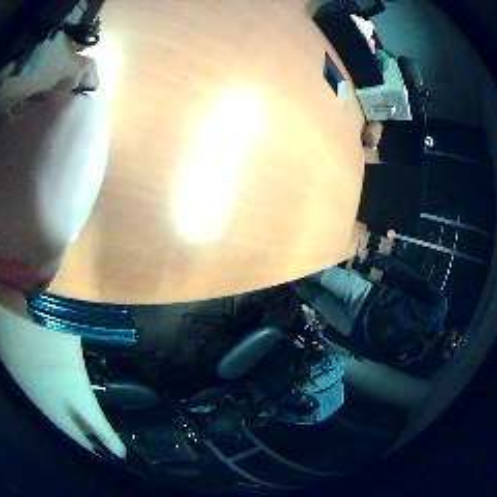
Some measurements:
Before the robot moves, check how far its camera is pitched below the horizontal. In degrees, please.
46
